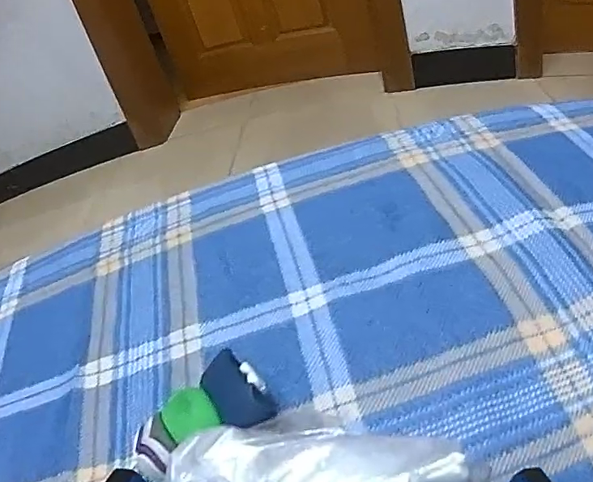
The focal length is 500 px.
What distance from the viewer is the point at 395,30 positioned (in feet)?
4.798

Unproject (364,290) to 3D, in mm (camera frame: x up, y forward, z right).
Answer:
(-17, 173, 24)

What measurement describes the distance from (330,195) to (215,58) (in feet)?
5.898

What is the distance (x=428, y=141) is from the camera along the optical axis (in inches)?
9.41

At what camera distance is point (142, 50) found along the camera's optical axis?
1.676 m

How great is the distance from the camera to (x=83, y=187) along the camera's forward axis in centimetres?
171.0

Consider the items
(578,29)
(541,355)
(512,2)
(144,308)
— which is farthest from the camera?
(578,29)

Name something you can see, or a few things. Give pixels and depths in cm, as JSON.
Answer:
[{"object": "blue plaid cloth", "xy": [486, 263], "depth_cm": 16.7}]

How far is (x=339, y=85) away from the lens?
1.724m

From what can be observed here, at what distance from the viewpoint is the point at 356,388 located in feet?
0.468

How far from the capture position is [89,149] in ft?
5.809

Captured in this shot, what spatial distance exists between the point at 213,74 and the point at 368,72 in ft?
1.963

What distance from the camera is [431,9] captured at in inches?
55.28

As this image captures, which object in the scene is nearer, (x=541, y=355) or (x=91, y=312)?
(x=541, y=355)

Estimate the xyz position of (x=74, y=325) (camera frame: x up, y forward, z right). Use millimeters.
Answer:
(-34, 205, -100)

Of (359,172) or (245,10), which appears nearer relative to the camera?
(359,172)

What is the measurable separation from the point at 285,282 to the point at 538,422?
0.342 ft

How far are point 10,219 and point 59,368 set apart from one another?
187.3cm
